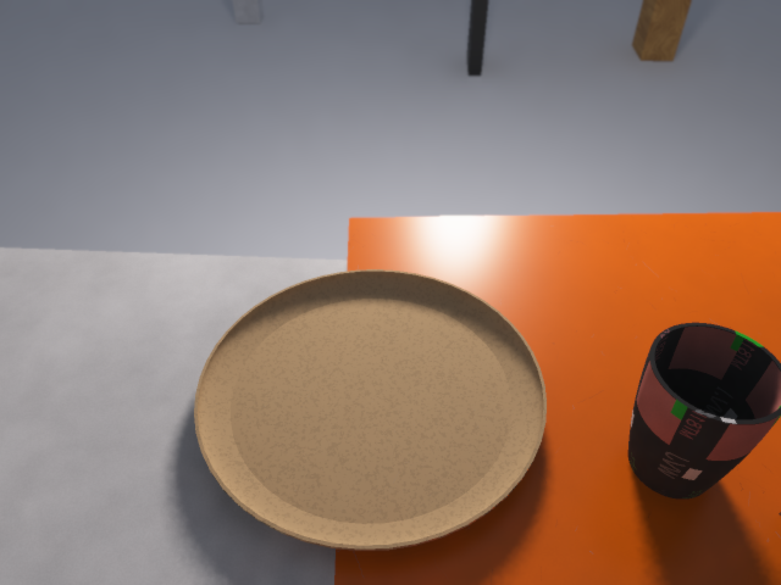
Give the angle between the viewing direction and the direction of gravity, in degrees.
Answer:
~47°
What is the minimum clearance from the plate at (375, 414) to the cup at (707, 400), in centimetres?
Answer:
~3.6 cm
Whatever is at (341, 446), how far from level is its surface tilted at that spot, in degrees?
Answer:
~0°
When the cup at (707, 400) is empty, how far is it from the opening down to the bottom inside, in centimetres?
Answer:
~6.2 cm
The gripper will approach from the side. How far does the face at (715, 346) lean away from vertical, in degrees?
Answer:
~2°
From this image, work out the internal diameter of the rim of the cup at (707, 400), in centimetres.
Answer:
~4.7 cm
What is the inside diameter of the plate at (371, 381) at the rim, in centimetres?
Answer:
~16.4 cm
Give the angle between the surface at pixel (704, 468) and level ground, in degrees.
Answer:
~83°
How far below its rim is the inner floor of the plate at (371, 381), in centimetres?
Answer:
~0.9 cm
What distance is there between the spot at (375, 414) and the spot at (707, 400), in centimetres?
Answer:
~14.9 cm
